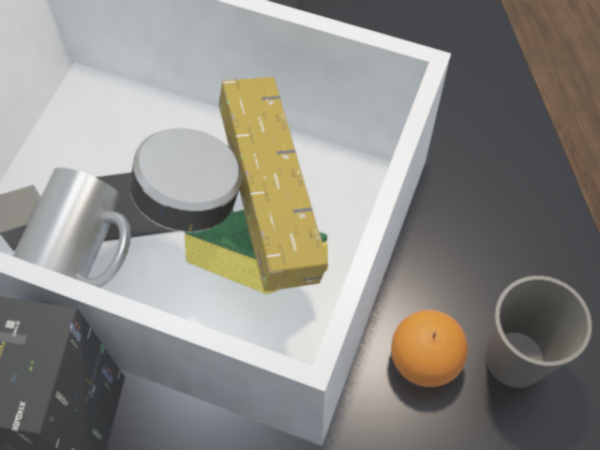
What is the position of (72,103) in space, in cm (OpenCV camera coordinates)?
(-23.6, -12.6, 86.8)

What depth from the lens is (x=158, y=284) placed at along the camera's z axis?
0.775 m

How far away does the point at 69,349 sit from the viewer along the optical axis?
0.583m

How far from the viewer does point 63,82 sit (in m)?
0.880

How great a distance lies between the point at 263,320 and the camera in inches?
29.85

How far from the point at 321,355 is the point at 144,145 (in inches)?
8.47

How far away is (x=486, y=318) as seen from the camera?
2.493ft

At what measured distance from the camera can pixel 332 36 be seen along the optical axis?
69.7cm

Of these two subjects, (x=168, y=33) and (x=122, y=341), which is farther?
(x=168, y=33)

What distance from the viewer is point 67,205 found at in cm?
71.9

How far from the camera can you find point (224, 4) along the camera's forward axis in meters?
0.713

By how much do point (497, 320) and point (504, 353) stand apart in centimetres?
3.1

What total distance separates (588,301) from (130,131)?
47.5 cm

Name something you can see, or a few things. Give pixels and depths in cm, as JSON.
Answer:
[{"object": "box", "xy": [272, 185], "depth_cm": 64.8}, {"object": "can", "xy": [185, 179], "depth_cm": 63.4}]

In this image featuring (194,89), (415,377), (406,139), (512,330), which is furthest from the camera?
(194,89)

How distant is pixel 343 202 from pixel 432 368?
0.200 metres

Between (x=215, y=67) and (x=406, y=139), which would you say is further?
(x=215, y=67)

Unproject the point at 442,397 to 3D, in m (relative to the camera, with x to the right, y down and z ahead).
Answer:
(0.124, 0.150, 0.728)
